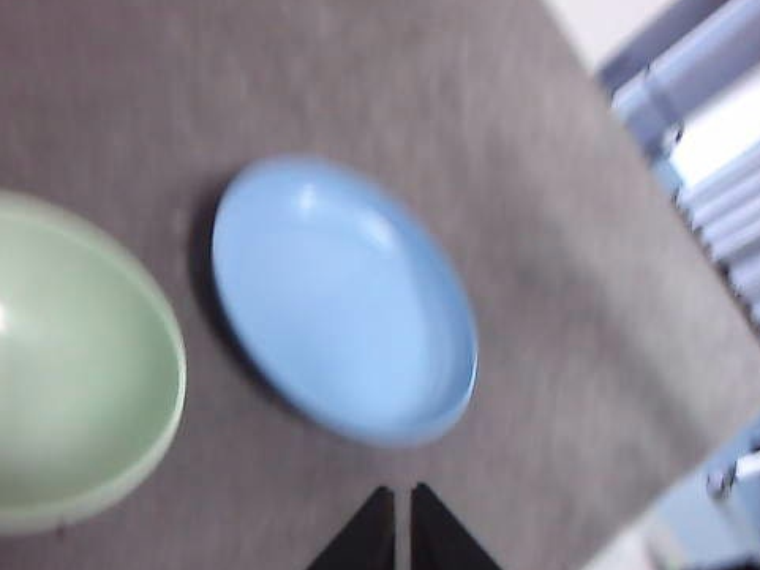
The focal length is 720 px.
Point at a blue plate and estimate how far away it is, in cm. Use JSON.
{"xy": [342, 294], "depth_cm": 47.1}
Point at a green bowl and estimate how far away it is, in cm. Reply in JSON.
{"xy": [21, 359], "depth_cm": 31.6}
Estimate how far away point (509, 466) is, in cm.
50.4
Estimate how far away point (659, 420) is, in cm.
67.7
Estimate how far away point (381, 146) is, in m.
0.591
